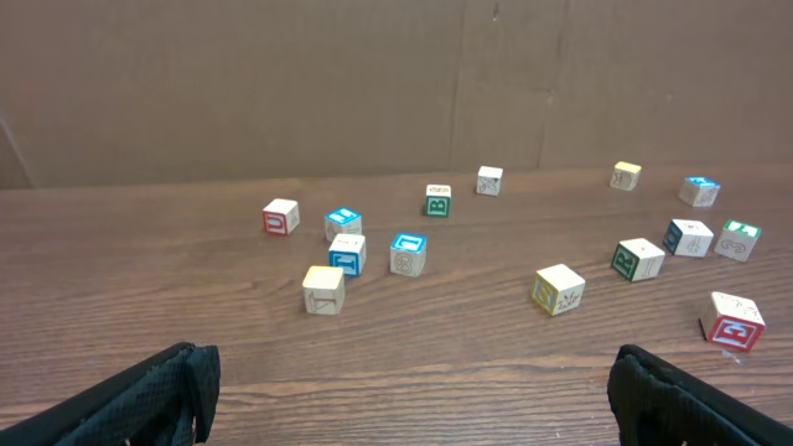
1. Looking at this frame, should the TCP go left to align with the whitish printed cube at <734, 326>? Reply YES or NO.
NO.
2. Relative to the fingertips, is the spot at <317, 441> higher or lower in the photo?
The spot at <317, 441> is lower in the photo.
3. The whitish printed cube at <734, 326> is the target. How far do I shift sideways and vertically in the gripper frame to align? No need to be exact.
It's 27cm right and 14cm down in the gripper's frame.
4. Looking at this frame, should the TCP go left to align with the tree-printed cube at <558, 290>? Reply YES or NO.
NO.
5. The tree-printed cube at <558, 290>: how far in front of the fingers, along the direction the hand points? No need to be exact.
21cm ahead.
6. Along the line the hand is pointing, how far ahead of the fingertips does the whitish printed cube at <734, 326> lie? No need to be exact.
18cm or so.
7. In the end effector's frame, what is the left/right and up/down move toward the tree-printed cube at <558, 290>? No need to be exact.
Aligning the claw with the tree-printed cube at <558, 290> in gripper coordinates takes 14cm right and 13cm down.
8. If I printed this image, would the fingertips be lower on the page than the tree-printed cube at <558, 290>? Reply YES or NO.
YES.
